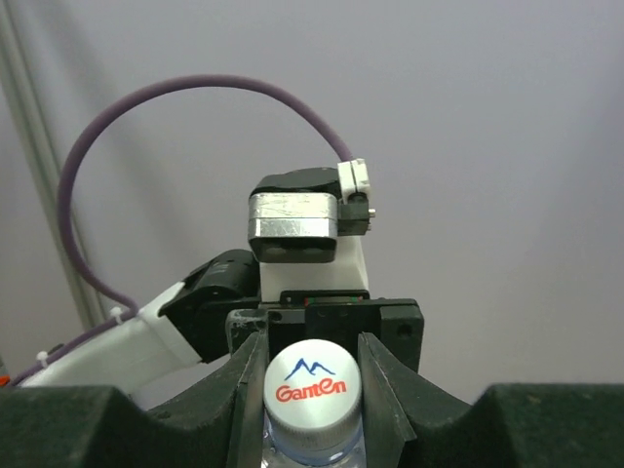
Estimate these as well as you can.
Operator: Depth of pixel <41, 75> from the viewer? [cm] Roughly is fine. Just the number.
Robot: 57
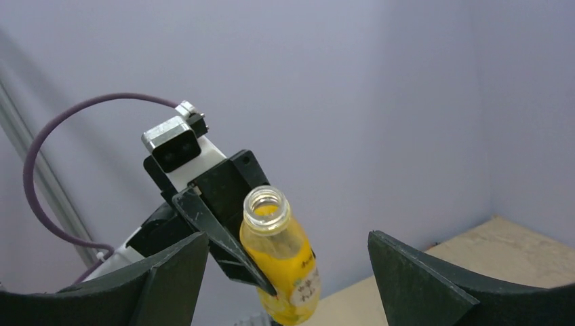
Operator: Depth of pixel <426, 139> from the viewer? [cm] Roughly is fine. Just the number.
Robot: 78
